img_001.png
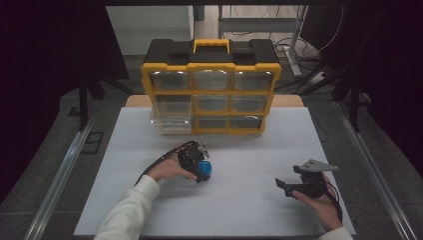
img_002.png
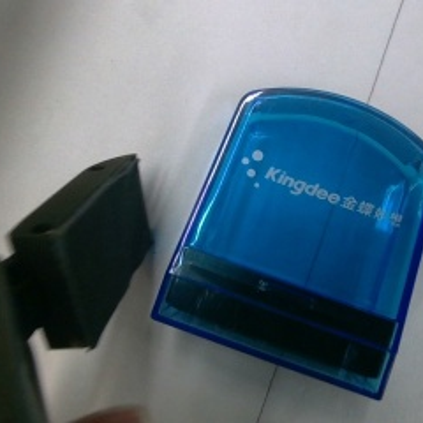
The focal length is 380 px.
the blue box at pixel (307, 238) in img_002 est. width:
48 mm
